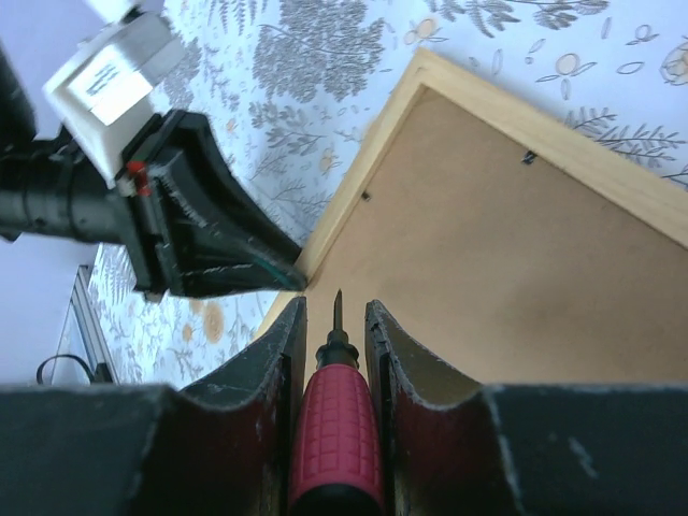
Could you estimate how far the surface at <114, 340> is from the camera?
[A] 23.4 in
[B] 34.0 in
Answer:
A
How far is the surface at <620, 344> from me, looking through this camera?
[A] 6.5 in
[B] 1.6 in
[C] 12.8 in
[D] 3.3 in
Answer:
A
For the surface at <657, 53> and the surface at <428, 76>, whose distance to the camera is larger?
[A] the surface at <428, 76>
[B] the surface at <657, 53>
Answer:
A
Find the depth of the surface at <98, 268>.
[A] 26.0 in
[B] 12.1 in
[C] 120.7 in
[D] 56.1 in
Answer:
A
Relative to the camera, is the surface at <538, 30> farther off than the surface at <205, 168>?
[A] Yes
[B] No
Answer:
B
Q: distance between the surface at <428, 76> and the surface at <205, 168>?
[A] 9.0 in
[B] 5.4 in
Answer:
B
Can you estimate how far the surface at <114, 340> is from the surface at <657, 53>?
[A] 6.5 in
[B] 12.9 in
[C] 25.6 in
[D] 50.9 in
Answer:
C
